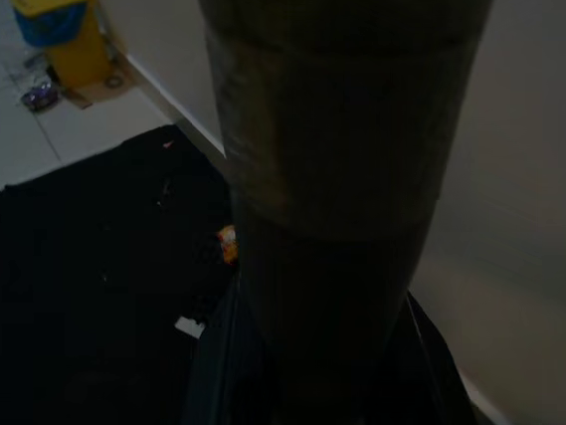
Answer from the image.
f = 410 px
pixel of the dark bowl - no dark bowl in view
dist the thick brownish broom handle at column 338, row 176 to the surface at column 64, row 160 - 117.3 cm
